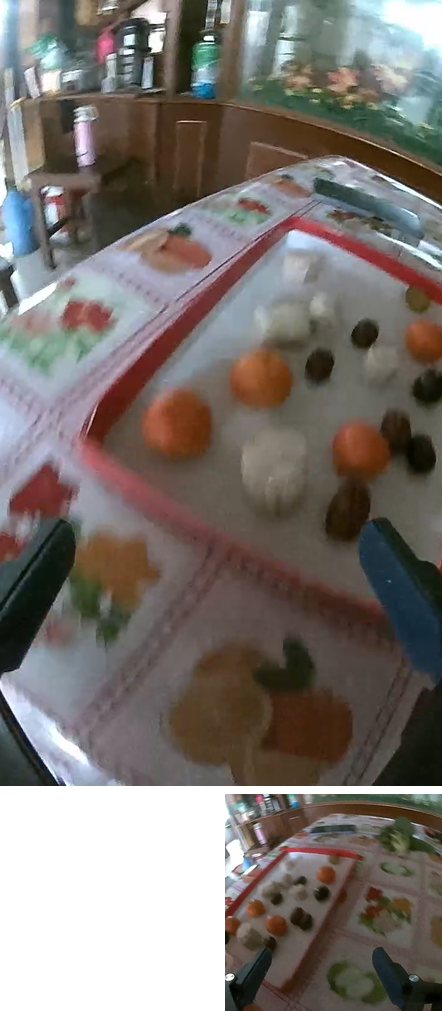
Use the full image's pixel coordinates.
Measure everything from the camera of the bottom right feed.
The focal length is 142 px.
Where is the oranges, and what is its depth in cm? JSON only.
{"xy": [275, 924], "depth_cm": 20.1}
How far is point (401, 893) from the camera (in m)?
0.225
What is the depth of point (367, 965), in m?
0.165
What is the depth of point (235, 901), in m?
0.261
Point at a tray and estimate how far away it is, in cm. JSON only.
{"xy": [321, 850], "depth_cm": 32.1}
